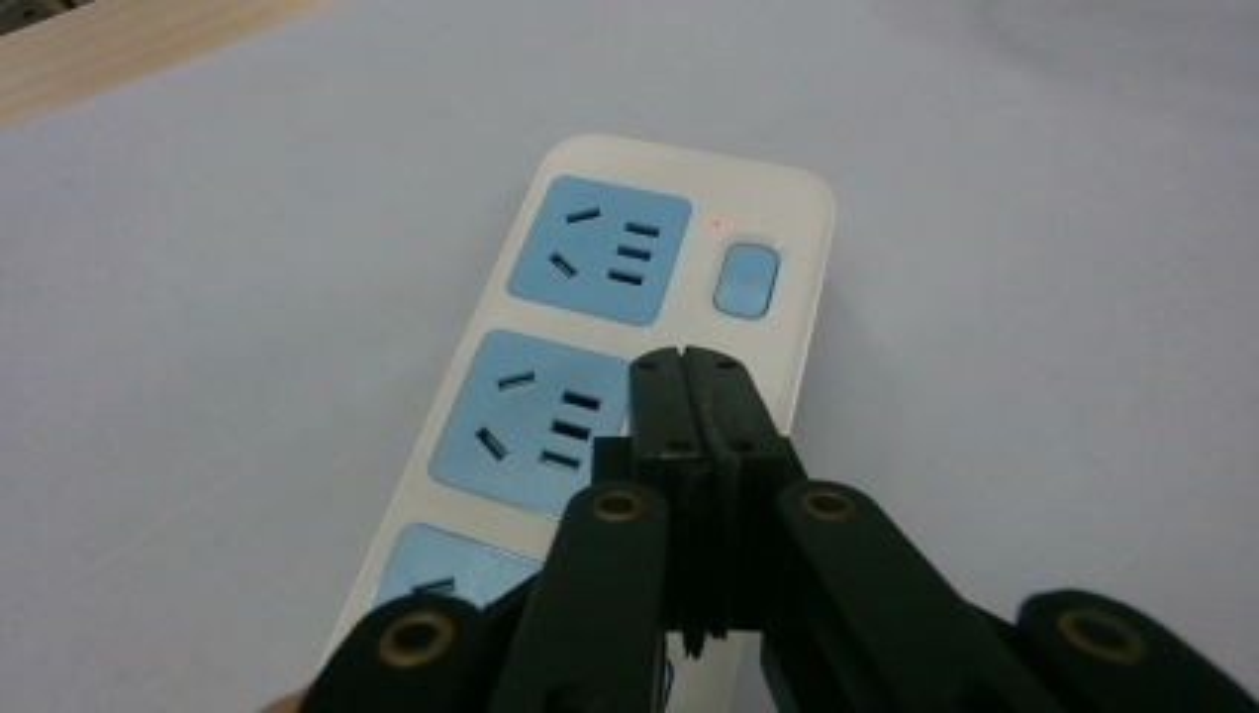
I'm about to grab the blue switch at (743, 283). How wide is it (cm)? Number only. 1.2
